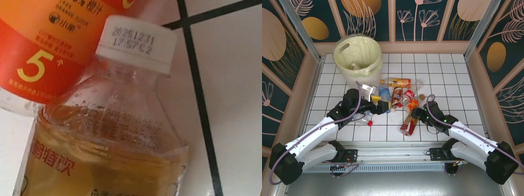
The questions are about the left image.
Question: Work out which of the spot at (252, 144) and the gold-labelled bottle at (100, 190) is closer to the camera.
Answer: gold-labelled bottle at (100, 190)

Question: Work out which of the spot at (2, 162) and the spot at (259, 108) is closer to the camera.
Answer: spot at (259, 108)

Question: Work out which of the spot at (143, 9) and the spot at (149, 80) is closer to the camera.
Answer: spot at (149, 80)

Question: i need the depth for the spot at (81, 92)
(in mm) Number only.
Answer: 124

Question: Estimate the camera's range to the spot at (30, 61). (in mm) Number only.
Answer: 125

